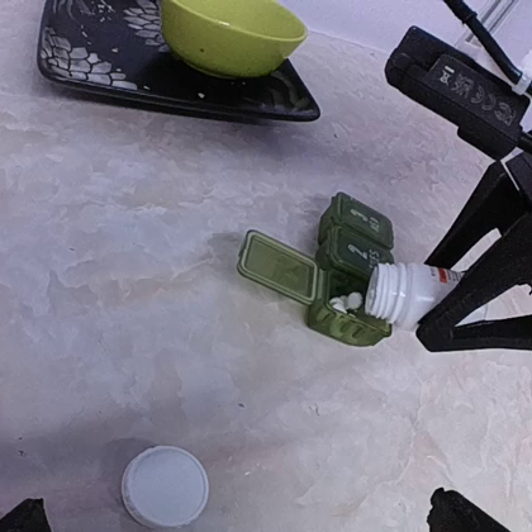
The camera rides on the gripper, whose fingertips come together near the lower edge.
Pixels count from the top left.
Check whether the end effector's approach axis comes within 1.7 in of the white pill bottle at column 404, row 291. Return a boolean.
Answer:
False
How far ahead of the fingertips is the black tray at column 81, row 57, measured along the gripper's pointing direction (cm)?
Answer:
24 cm.
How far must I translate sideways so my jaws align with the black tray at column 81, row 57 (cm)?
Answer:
Left by 10 cm.
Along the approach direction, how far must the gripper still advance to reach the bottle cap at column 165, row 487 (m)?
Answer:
0.04 m.
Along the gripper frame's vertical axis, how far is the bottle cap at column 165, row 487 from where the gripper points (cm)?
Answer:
Down by 3 cm.
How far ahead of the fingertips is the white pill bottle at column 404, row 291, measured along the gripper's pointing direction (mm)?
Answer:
112 mm.
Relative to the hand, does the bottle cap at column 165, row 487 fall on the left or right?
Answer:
Left.
